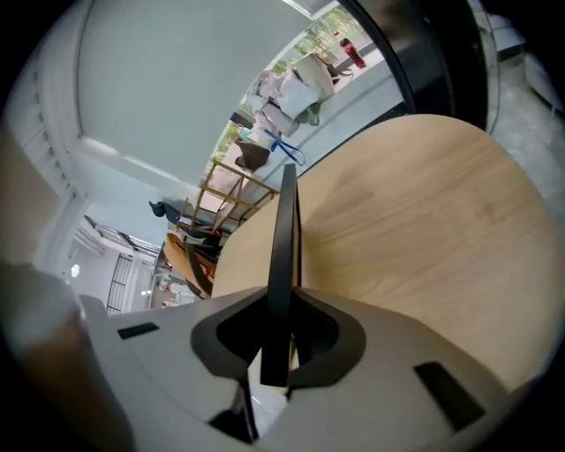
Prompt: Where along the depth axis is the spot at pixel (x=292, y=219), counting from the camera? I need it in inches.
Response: 4.8 in

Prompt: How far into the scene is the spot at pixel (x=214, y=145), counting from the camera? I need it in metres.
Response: 0.954 m

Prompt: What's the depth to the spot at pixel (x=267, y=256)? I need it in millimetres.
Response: 341 mm

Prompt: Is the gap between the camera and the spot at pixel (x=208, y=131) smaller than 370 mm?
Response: no

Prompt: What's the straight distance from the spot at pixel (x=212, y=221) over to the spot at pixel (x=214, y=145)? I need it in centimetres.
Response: 76.6 cm

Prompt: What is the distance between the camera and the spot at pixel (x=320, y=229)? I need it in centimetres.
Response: 24.4 cm

